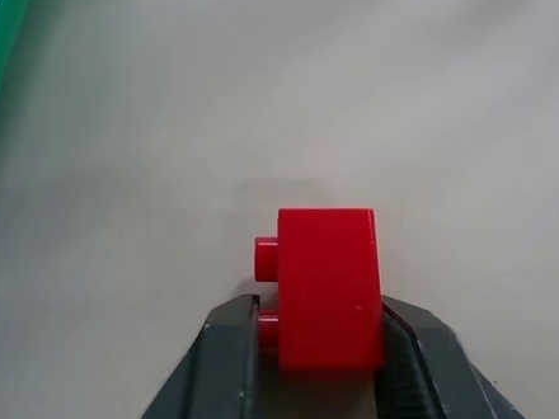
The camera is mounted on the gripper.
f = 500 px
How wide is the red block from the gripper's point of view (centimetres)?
about 1.8cm
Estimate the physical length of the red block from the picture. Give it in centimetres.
about 3.1cm
